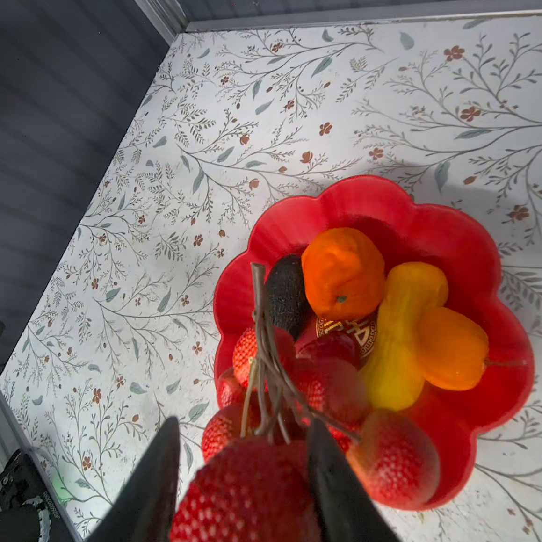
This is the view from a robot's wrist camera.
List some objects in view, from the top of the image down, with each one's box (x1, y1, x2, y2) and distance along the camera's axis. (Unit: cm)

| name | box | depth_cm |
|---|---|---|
| red scalloped bowl | [213, 176, 534, 509] | 25.6 |
| orange fruit | [301, 228, 385, 320] | 25.4 |
| dark green avocado | [266, 255, 311, 340] | 29.6 |
| yellow squash | [361, 262, 448, 411] | 24.2 |
| orange fruit | [417, 307, 489, 390] | 21.2 |

